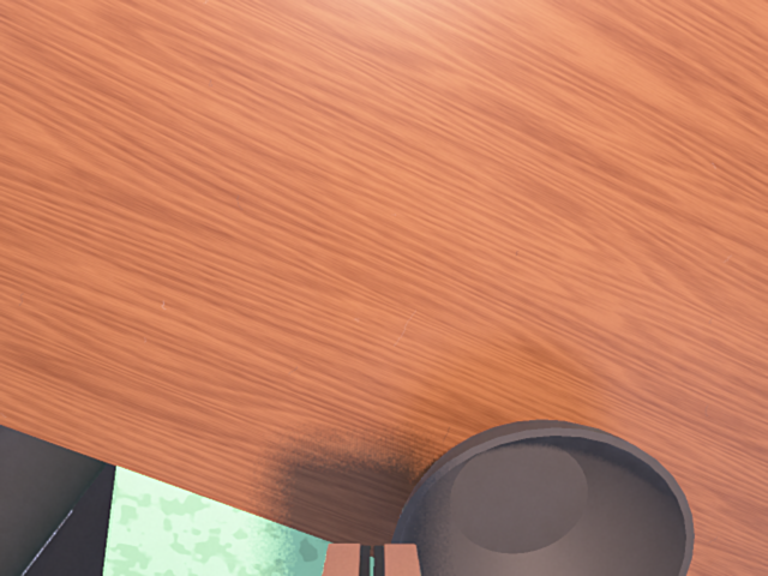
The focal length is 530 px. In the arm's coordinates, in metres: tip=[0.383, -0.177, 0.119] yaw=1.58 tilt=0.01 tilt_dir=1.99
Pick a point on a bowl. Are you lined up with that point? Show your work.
Bowl: pixel (547, 507)
Spot straight below the gripper: (373, 388)
Error right in the picture ≈ 0.076 m
Error up in the picture ≈ -0.053 m
Picture right, in the arm's axes = (cos(yaw), sin(yaw)) = (cos(1.58), sin(1.58)) = (-0.009, 1.000)
Picture up, in the arm's axes = (-sin(yaw), cos(yaw)) = (-1.000, -0.009)
Move = error right × picture right + error up × picture up = 0.076 × (-0.009, 1.000) + (-0.053) × (-1.000, -0.009) = (0.052, 0.076) m
Target = tip + move = (0.383, -0.177) + (0.052, 0.076) = (0.435, -0.101) m
Length of the move = √(0.052² + 0.076²) = 0.092 m
Lined up (within 0.02 m)? 0.092 ≥ 0.02, so no
